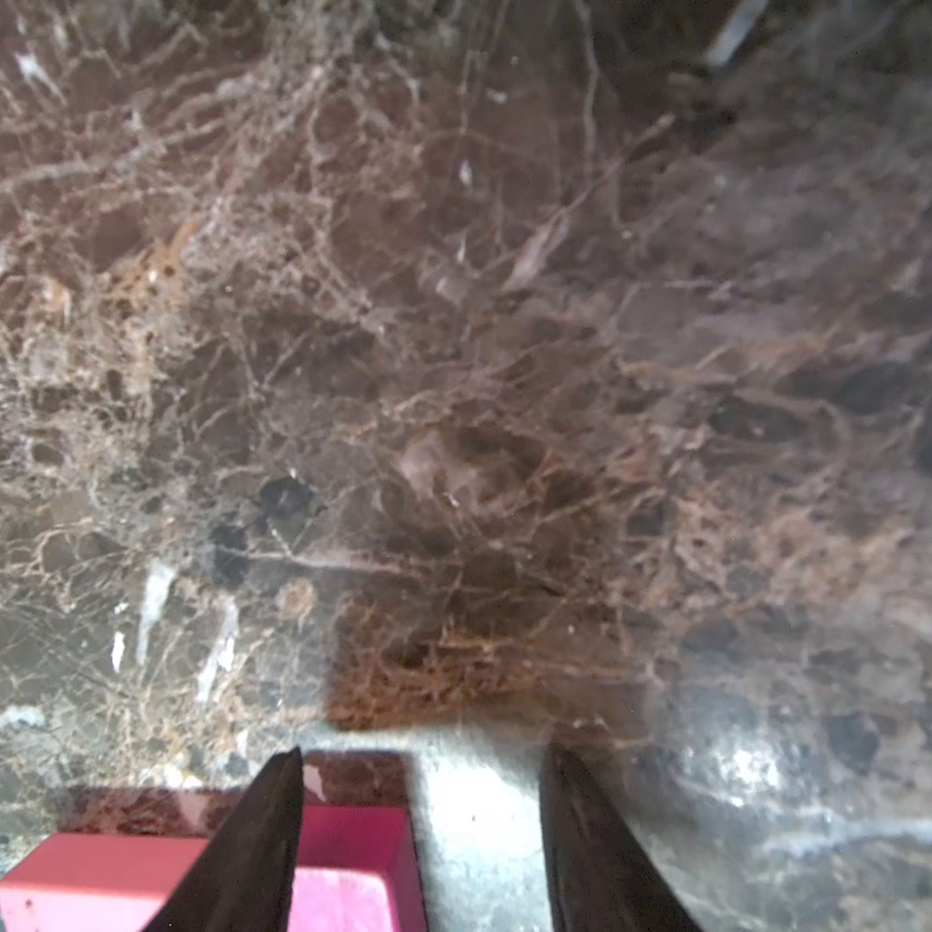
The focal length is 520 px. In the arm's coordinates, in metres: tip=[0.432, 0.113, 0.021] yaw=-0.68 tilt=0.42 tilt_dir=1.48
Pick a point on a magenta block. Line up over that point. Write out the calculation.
Magenta block: pixel (362, 854)
Where the gripper would land: (426, 753)
Offset right in the image ≈ -0.009 m
Offset up in the image ≈ -0.014 m
Image right, in the arm's axes = (cos(yaw), sin(yaw)) = (cos(-0.68), sin(-0.68)) = (0.778, -0.629)
Image up, in the arm's axes = (-sin(yaw), cos(yaw)) = (0.629, 0.778)
Move = offset right * image right + offset up * image up = -0.009 * (0.778, -0.629) + (-0.014) * (0.629, 0.778) = (-0.016, -0.005) m
Target = tip + move = (0.432, 0.113) + (-0.016, -0.005) = (0.416, 0.108) m
Distance to move = sqrt((-0.016)^2 + (-0.005)^2) = 0.017 m
Lined up to begin with (within 0.02 m)? 0.017 < 0.02, so yes
